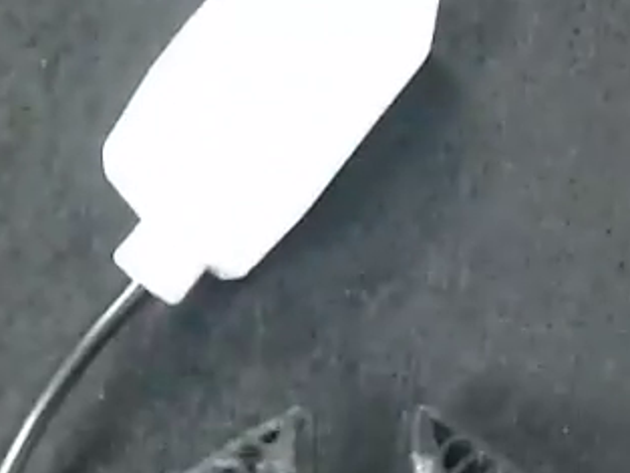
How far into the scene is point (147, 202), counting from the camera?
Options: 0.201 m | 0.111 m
0.111 m
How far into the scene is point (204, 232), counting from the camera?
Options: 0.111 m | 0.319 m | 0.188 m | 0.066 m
0.111 m
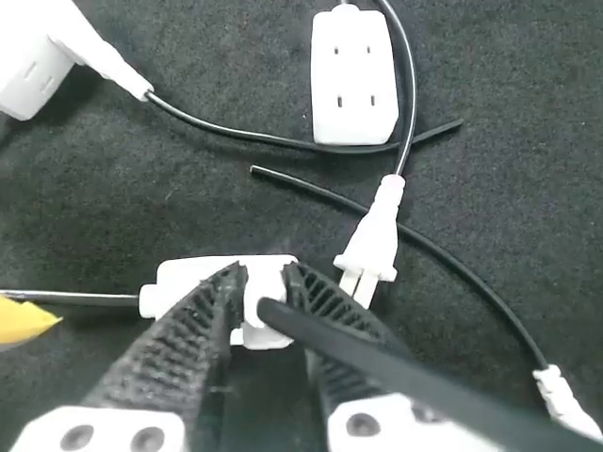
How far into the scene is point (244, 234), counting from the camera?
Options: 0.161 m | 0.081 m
0.161 m
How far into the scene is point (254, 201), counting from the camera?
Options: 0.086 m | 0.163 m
0.163 m
